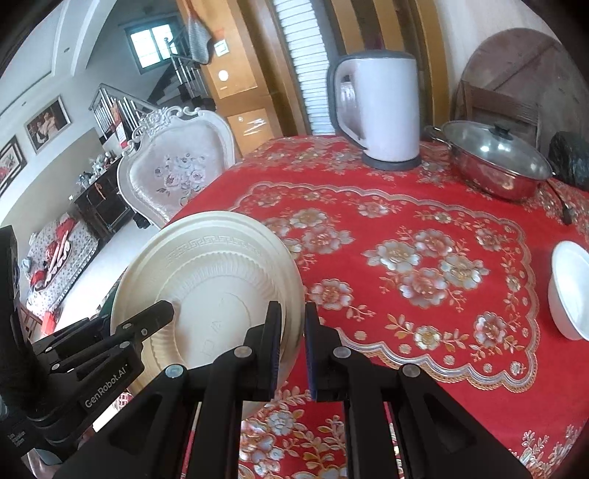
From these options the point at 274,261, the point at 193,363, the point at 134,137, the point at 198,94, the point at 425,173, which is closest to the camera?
the point at 274,261

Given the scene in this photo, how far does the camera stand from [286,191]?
44.8cm

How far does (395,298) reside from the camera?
23.7 cm

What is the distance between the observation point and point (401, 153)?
39.1cm

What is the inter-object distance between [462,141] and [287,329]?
0.522m

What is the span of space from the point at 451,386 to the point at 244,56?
1.284 meters

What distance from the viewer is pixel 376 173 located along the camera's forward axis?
421mm

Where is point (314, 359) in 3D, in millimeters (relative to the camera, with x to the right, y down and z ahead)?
(9, 41, 78)

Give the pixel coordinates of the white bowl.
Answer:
(571,291)

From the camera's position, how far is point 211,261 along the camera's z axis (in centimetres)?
17.5

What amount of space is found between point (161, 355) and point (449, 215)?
408 mm

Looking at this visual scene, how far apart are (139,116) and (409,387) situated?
2.815 meters

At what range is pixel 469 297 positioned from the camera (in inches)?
8.02

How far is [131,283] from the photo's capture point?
148mm

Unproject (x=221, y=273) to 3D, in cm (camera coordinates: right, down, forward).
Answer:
(-5.7, 1.8, 17.6)

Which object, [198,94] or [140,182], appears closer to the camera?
[140,182]

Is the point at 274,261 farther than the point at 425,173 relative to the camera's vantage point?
No

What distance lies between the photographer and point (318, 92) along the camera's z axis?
0.884 metres
